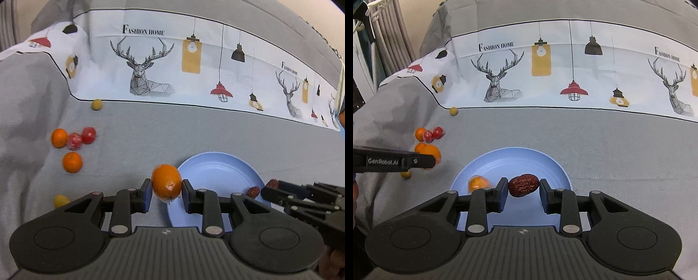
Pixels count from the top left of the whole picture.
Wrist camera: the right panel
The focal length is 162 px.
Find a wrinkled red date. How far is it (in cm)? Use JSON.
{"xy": [524, 185], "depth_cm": 14.0}
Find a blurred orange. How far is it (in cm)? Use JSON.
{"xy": [479, 183], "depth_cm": 23.6}
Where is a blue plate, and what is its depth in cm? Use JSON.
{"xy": [508, 161], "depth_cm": 29.4}
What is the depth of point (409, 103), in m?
0.36
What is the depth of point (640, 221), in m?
0.05
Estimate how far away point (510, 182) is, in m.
0.14
